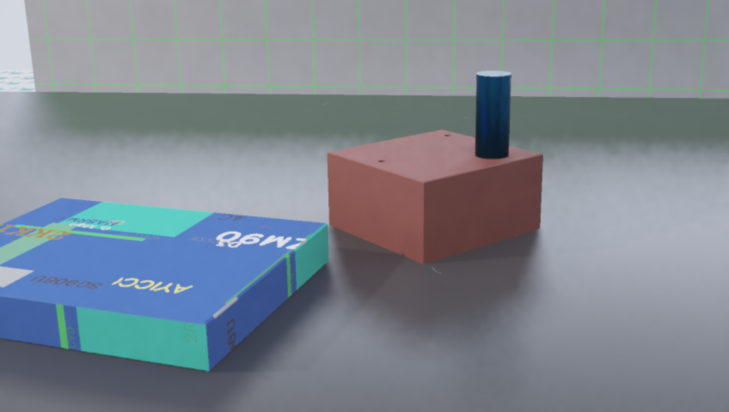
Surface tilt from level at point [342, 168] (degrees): 90
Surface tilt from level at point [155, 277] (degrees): 0
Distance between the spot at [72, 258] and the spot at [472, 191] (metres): 0.195
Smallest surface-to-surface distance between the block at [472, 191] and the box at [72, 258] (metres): 0.034
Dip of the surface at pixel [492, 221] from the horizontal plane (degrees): 90
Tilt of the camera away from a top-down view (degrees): 73
